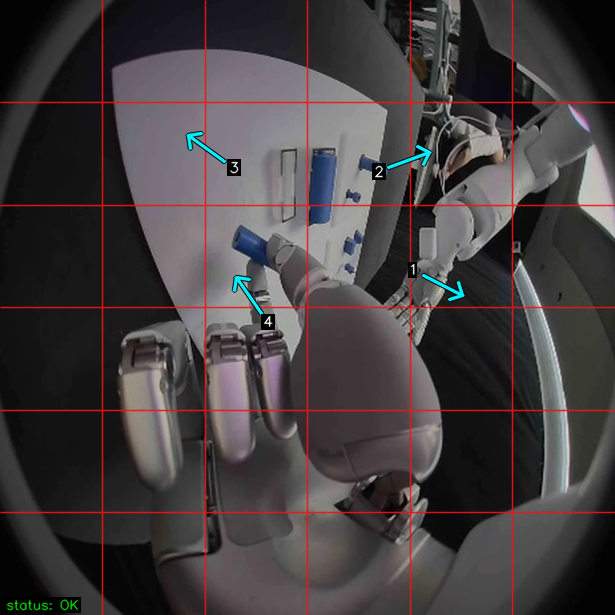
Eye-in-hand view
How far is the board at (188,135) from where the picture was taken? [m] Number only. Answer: 0.082
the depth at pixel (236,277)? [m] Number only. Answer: 0.169
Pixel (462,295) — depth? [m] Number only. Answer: 1.162
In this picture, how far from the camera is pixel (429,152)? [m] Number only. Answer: 0.971
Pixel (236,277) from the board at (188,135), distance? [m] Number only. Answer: 0.111
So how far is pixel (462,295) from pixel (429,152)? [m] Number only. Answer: 0.937
